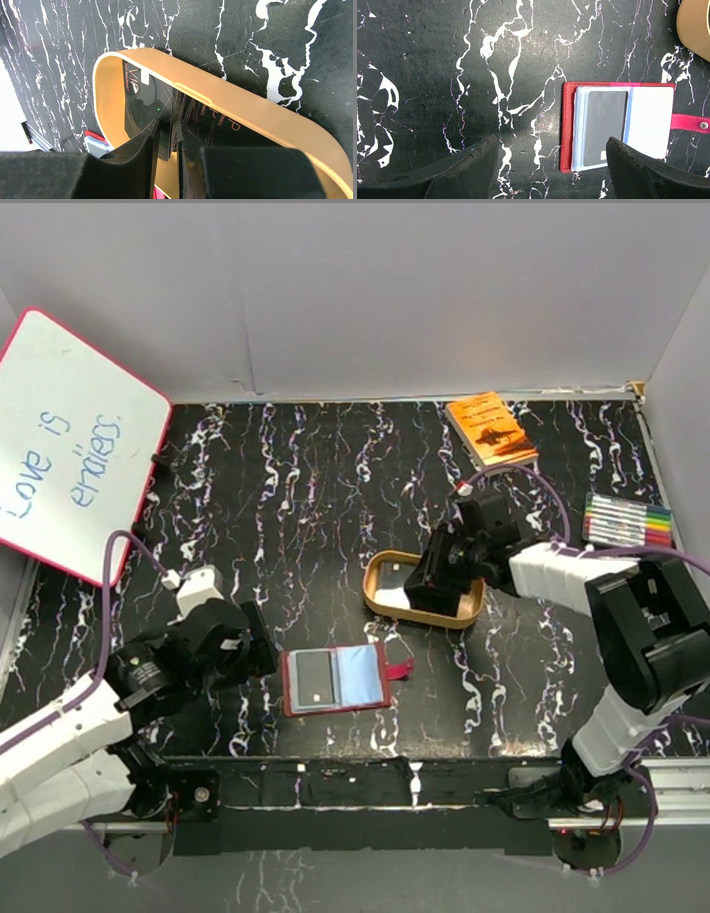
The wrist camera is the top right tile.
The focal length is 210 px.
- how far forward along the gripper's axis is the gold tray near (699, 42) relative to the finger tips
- 13 cm
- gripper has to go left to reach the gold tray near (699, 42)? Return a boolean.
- false
